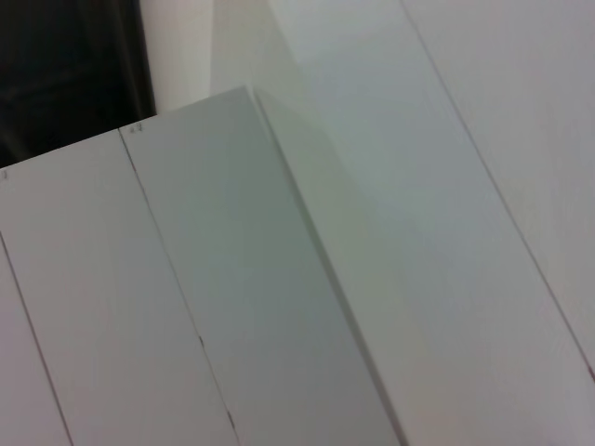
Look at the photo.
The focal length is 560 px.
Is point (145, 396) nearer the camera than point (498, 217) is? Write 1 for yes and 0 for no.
0
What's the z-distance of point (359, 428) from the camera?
4.2 feet
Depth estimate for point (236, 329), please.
4.4 feet
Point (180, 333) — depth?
4.4 feet
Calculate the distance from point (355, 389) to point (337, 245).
1.3 feet
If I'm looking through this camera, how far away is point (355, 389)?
4.2 feet
